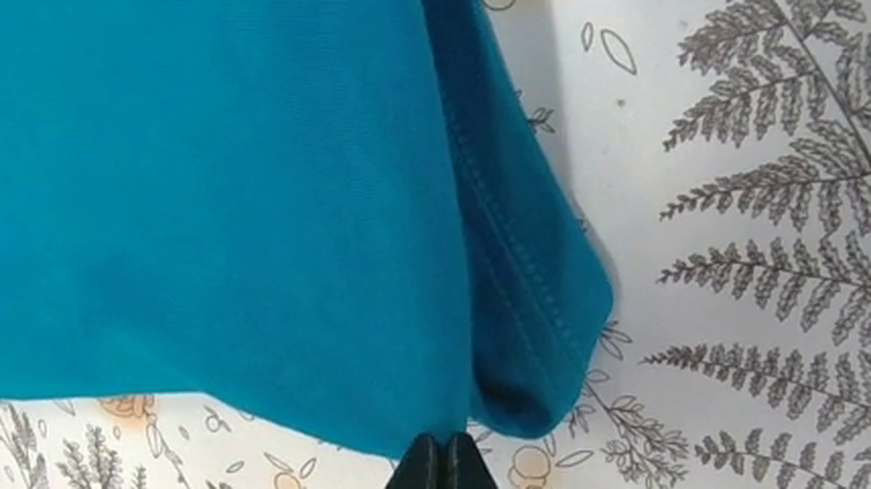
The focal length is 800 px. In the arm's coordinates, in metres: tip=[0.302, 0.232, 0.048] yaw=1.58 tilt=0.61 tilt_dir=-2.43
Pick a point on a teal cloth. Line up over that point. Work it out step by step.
Teal cloth: at (159, 124)
Spot straight below the gripper: (487, 401)
Offset right in the picture ≈ -0.079 m
Offset up in the picture ≈ 0.052 m
Picture right, in the arm's axes = (cos(yaw), sin(yaw)) = (cos(1.58), sin(1.58)) = (-0.009, 1.000)
Picture up, in the arm's axes = (-sin(yaw), cos(yaw)) = (-1.000, -0.009)
Move = offset right × picture right + offset up × picture up = -0.079 × (-0.009, 1.000) + 0.052 × (-1.000, -0.009) = (-0.051, -0.079) m
Target = tip + move = (0.302, 0.232) + (-0.051, -0.079) = (0.251, 0.153) m
Length of the move = √((-0.051)² + (-0.079)²) = 0.094 m
Lined up already (within 0.02 m)? 0.094 ≥ 0.02, so no
